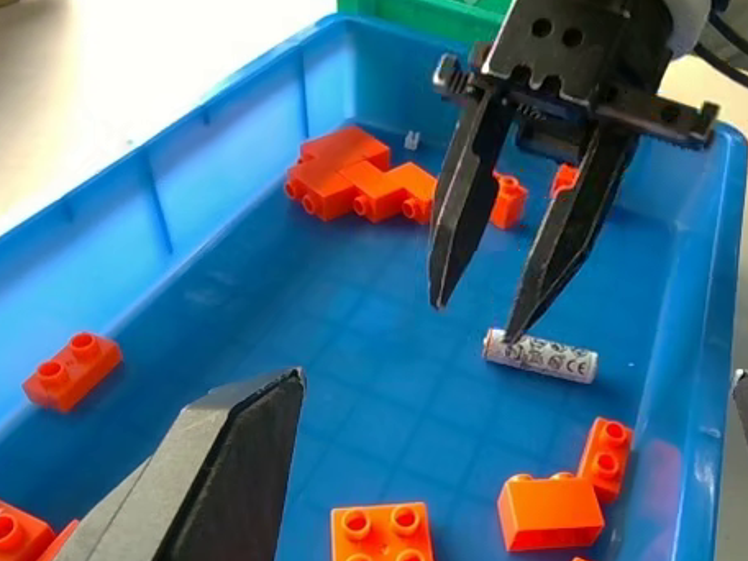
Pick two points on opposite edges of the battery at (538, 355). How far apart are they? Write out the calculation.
Physical size ≈ 4.4 cm
Edges: (485, 343), (597, 369)
Size in the image = sqrt((597 - 485)^2 + (369 - 343)^2) = 115 px
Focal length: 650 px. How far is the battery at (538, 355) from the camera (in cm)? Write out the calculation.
Distance = focal length * physical size / size in the image = 650 * 4.4 / 115 = 24.9 cm
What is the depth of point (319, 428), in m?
0.229
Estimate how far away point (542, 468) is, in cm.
23.0
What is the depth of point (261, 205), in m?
0.305
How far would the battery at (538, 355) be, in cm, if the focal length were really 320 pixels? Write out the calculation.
Distance = focal length * physical size / size in the image = 320 * 4.4 / 115 = 12.2 cm
